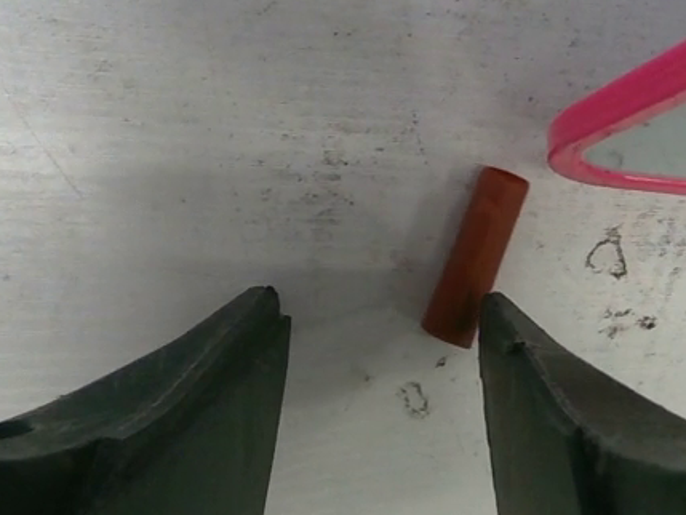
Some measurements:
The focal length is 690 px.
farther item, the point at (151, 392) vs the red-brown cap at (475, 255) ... red-brown cap at (475, 255)
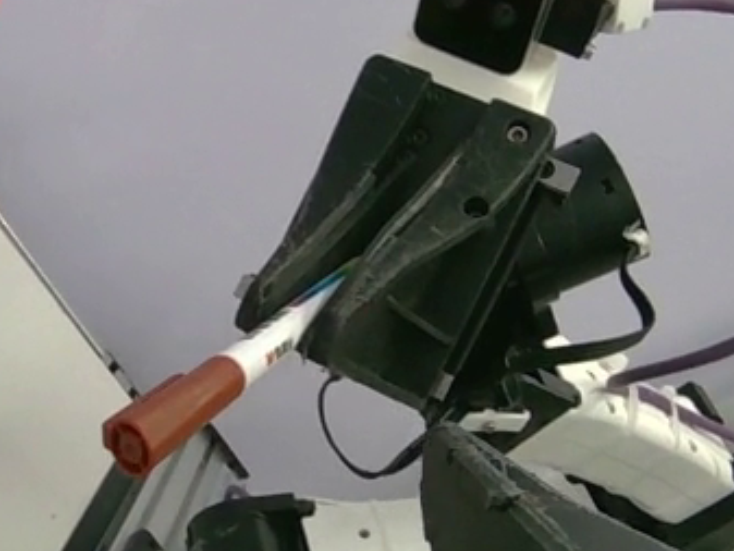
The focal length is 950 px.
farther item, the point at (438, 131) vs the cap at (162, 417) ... point at (438, 131)
